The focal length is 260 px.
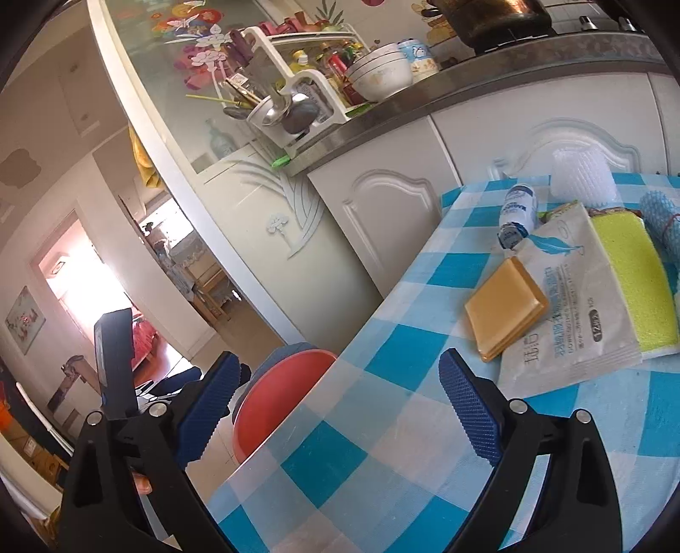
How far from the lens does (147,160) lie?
507mm

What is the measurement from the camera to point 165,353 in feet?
9.646

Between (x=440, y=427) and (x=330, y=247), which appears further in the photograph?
(x=330, y=247)

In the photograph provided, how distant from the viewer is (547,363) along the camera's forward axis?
0.112 m

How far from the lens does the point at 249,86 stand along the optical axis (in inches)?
17.79

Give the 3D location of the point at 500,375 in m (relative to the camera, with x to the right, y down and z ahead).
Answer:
(0.103, 0.060, 0.139)

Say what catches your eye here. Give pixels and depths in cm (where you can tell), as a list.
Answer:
- bottle [516,214]: 20.5 cm
- checked table [382,425]: 16.5 cm
- flat box [506,309]: 15.3 cm
- packet [570,314]

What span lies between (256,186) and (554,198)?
702 millimetres

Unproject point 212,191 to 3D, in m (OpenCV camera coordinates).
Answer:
(-0.348, -0.241, 0.612)

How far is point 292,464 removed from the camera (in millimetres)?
170

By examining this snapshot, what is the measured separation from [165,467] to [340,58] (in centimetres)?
77.7

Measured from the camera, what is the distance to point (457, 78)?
0.266 metres

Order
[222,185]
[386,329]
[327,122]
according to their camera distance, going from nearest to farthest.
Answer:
1. [386,329]
2. [327,122]
3. [222,185]

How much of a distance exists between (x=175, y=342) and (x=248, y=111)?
2.405 metres

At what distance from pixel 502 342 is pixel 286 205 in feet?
2.322

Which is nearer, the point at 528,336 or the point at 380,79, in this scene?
the point at 528,336

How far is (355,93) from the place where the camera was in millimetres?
465

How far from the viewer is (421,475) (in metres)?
0.121
